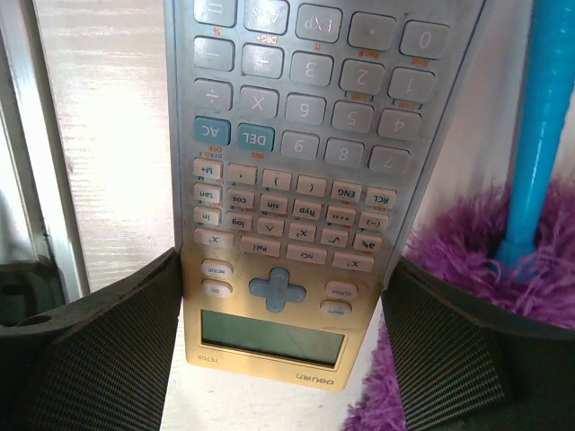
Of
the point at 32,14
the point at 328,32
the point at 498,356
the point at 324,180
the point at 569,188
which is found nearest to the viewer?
the point at 498,356

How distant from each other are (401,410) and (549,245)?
0.126m

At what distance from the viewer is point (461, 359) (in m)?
0.081

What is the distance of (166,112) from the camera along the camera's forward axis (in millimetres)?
172

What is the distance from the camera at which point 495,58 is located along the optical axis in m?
0.186

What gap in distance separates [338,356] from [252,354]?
0.036 meters

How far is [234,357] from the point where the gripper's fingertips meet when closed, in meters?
0.048

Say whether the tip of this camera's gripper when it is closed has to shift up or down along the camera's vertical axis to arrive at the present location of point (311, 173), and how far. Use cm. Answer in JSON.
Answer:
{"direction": "up", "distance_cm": 3.0}

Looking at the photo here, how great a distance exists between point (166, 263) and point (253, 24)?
0.082 m

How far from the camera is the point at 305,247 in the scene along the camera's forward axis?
119 millimetres

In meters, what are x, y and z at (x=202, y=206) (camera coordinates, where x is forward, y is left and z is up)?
(0.116, 0.028, 0.003)

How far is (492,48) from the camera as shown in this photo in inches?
7.23

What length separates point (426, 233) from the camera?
0.697 ft

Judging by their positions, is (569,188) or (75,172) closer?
(75,172)

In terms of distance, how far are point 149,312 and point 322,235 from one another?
2.30 inches

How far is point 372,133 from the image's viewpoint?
3.94 inches

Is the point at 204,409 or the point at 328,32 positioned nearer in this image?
the point at 328,32

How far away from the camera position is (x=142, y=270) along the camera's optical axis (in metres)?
0.116

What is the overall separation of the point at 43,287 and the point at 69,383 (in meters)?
0.146

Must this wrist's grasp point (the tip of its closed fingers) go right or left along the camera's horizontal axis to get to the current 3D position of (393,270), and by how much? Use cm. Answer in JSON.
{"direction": "right", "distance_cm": 4.0}

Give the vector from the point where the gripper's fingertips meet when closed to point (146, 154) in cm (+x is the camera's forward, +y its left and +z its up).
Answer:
(2.8, 6.9, 4.8)

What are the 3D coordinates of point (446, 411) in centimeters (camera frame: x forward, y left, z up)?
(8.8, -4.0, -5.0)

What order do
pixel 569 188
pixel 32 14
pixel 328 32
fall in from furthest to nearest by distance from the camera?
pixel 569 188 → pixel 32 14 → pixel 328 32

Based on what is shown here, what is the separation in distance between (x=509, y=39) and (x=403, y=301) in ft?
0.518

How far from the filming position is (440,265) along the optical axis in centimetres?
20.5

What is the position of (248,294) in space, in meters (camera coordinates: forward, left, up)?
(0.132, 0.015, -0.029)

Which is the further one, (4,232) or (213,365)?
(4,232)
